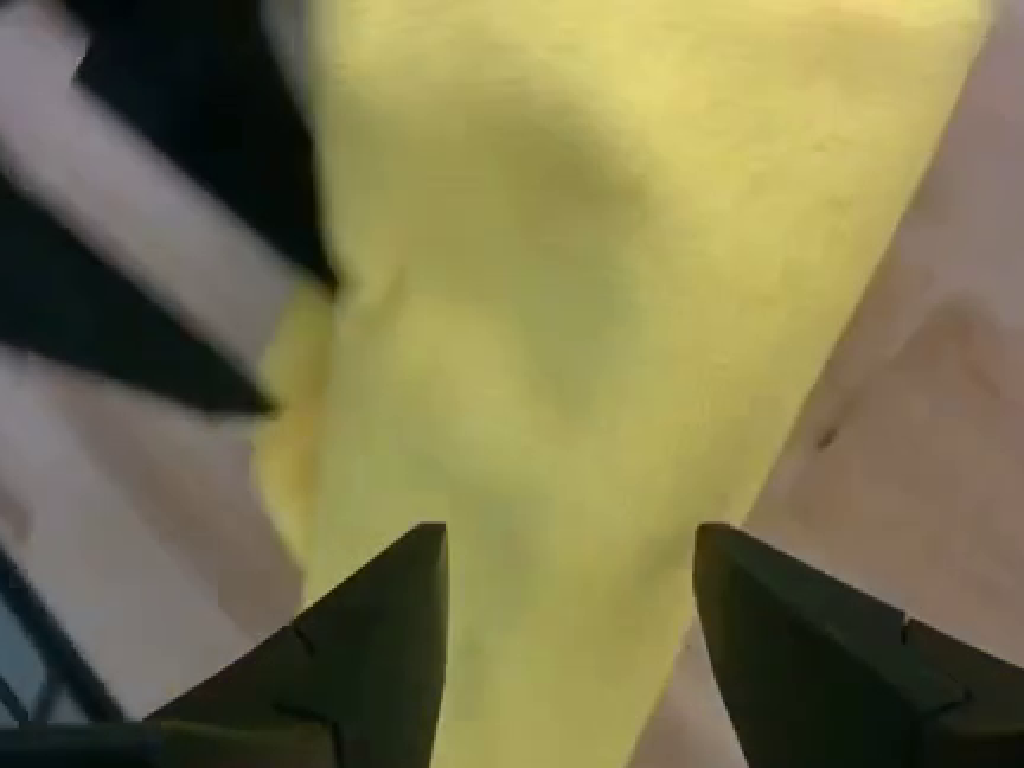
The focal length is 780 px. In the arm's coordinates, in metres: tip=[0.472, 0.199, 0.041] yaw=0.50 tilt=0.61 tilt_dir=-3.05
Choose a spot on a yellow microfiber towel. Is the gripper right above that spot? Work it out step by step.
Yellow microfiber towel: at (624, 167)
Spot straight below the gripper: (676, 510)
Offset right in the picture ≈ -0.006 m
Offset up in the picture ≈ 0.057 m
Picture right, in the arm's axes = (cos(yaw), sin(yaw)) = (cos(0.50), sin(0.50)) = (0.878, 0.479)
Picture up, in the arm's axes = (-sin(yaw), cos(yaw)) = (-0.479, 0.878)
Move = offset right * picture right + offset up * picture up = -0.006 * (0.878, 0.479) + 0.057 * (-0.479, 0.878) = (-0.033, 0.047) m
Goal = tip + move = (0.472, 0.199) + (-0.033, 0.047) = (0.439, 0.246) m
Length of the move = sqrt((-0.033)^2 + 0.047^2) = 0.057 m
Lined up (within 0.02 m)? 0.057 >= 0.02, so no
